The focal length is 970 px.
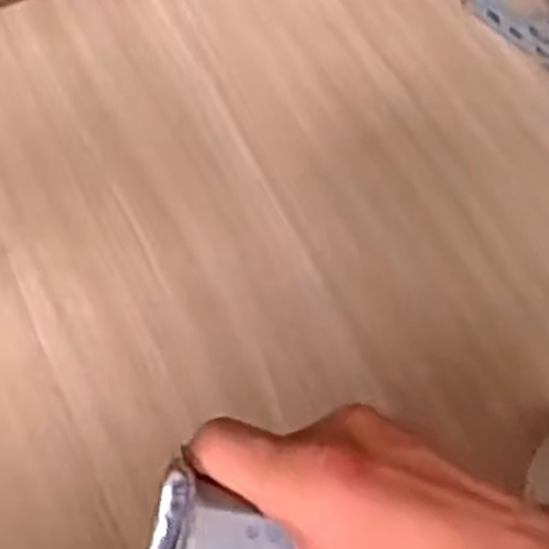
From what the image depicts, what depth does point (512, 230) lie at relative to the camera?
895 millimetres

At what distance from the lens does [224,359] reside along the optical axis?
82.4 cm

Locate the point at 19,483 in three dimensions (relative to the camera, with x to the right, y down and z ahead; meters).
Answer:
(-0.196, 0.159, 0.779)

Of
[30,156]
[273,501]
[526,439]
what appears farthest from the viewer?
[30,156]

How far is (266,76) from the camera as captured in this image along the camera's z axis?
0.947 metres

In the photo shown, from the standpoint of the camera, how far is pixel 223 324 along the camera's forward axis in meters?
0.836

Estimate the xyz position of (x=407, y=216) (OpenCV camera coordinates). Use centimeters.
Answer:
(12.3, -5.4, 89.2)

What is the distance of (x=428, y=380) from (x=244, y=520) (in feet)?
1.660

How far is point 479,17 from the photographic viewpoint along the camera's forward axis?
98.9 cm

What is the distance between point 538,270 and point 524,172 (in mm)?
107

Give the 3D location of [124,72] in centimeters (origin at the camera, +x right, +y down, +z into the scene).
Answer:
(-14.7, -19.9, 94.6)

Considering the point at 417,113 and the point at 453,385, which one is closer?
the point at 453,385

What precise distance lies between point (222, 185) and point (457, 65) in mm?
277

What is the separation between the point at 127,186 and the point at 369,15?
0.316 metres

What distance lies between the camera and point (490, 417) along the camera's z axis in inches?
31.76

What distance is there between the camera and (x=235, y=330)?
83.4 cm

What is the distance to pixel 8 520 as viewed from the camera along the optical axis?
0.766 m

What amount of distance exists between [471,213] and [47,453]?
1.398 feet

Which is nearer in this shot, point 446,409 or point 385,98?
point 446,409

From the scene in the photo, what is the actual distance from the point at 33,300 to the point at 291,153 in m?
0.267

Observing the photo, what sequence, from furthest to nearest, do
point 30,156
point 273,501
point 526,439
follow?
1. point 30,156
2. point 526,439
3. point 273,501

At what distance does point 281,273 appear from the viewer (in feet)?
2.812

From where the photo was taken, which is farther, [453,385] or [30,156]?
[30,156]
